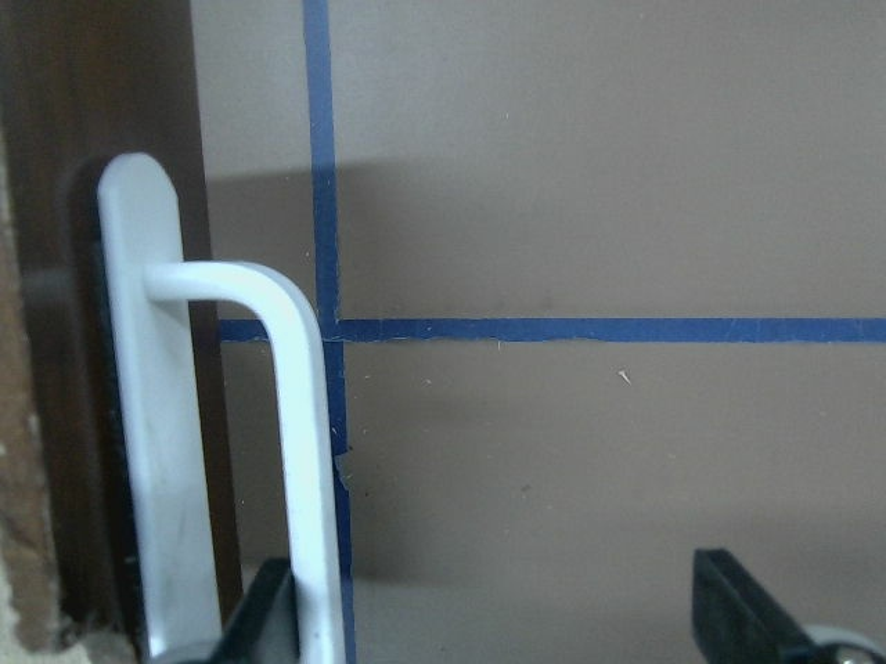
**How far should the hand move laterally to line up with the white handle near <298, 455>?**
4.3 cm to the left, roughly.

